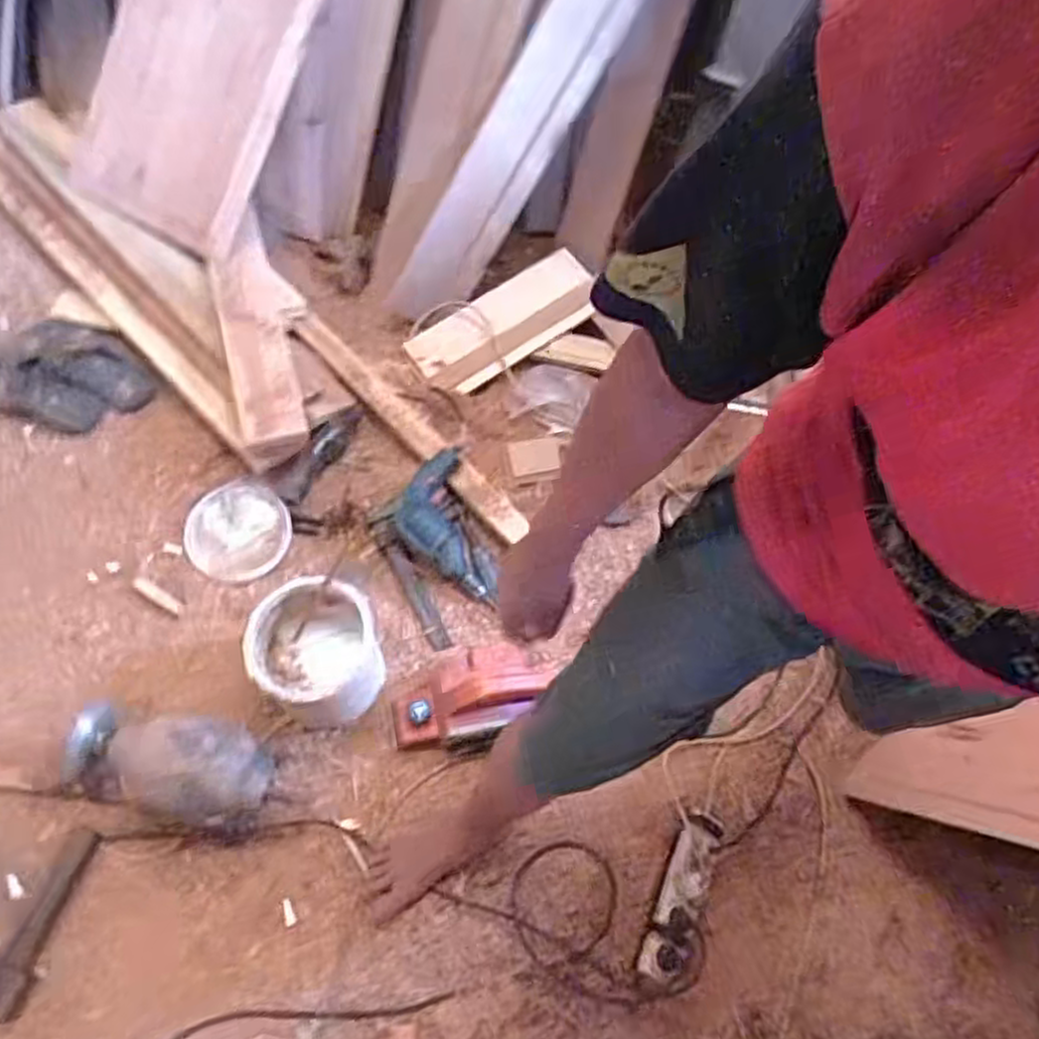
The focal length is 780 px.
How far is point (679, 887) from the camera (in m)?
1.155
